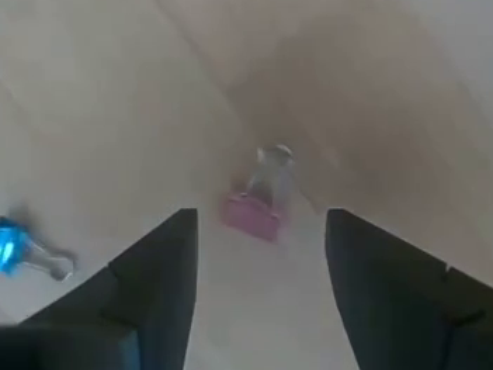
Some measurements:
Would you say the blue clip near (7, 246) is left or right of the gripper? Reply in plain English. Easy: left.
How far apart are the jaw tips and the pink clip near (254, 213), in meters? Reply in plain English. I'd put it at 0.010 m.
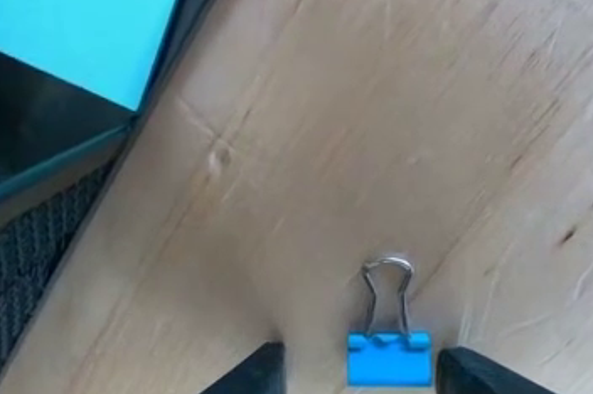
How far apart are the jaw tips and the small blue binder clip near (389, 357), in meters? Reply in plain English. I'd put it at 0.008 m.
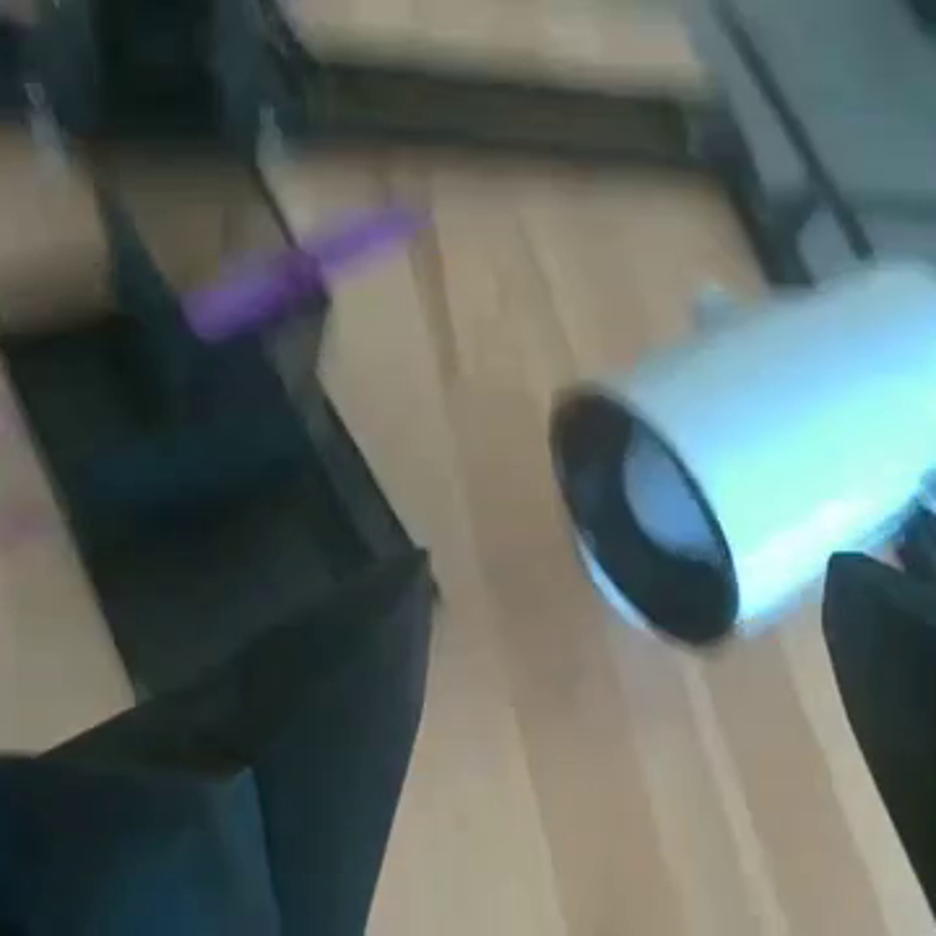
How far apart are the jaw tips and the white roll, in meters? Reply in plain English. I'd put it at 0.181 m.
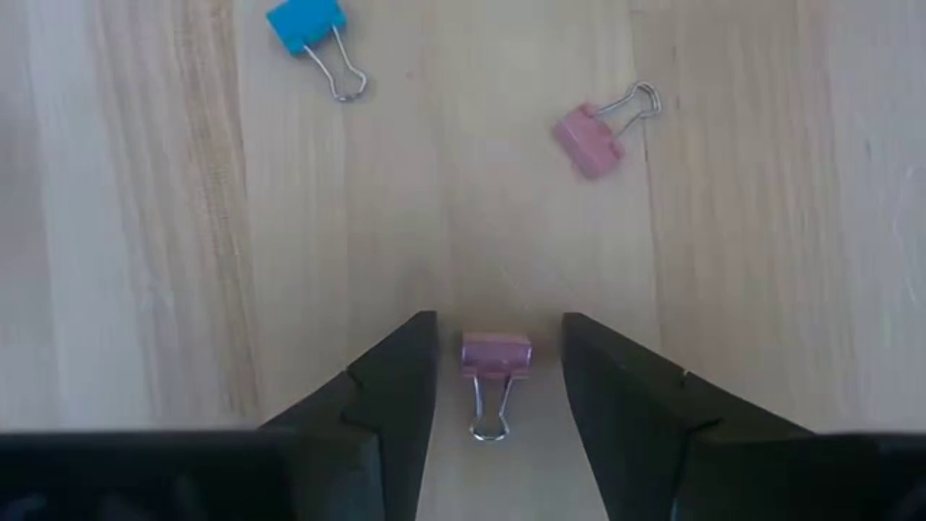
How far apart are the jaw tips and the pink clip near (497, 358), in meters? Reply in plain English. I'd put it at 0.016 m.
